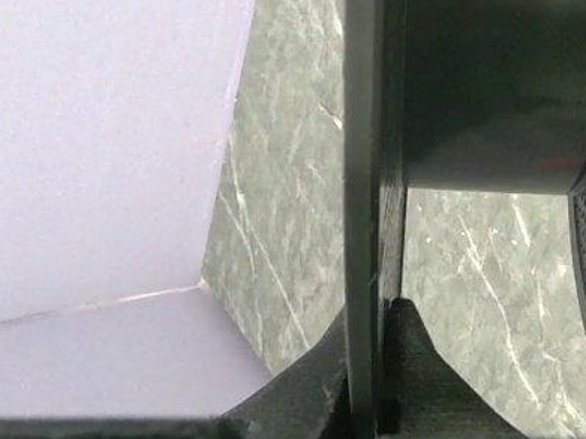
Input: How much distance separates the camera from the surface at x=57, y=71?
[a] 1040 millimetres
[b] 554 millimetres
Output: b
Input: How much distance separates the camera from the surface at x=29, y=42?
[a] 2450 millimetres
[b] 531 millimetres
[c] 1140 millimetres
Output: b
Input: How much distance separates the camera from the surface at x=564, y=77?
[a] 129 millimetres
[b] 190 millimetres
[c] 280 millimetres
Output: a
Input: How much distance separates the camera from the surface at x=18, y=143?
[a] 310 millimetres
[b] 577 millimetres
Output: b
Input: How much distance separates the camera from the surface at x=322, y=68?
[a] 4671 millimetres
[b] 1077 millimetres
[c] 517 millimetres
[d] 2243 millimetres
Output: c
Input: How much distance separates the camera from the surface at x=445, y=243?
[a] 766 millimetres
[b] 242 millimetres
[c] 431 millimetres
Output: c
